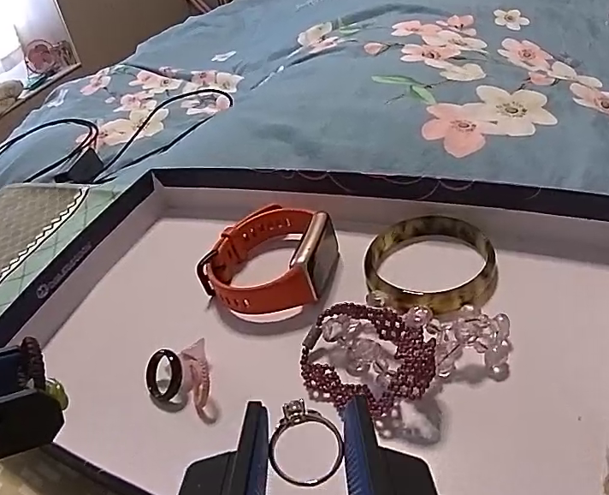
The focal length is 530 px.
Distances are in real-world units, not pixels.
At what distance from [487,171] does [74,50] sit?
7.781 ft

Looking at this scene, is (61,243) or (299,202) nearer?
(299,202)

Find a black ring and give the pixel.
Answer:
[163, 374]

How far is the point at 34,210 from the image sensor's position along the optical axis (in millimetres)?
416

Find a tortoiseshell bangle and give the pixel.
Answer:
[430, 263]

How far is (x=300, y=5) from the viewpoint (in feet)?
3.50

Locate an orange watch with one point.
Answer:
[270,263]

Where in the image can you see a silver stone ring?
(305, 481)

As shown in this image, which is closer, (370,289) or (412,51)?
(370,289)

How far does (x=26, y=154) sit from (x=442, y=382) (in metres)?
0.86

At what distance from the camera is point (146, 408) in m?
0.21

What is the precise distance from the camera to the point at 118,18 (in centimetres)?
239.9

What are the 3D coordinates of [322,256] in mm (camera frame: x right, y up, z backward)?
(8, -4, -244)

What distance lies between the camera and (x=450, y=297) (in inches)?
8.54

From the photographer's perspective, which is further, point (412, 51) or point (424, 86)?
point (412, 51)

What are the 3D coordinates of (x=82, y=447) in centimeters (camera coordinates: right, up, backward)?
(-9.8, -8.6, -20.4)

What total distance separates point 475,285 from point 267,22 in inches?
40.75

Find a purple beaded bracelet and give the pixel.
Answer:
(372, 366)

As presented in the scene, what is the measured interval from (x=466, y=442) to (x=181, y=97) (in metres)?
0.84

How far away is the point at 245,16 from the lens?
119.7 cm

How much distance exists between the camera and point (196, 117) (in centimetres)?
79.1

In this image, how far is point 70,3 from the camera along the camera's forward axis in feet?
7.03

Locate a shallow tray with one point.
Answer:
[554, 378]
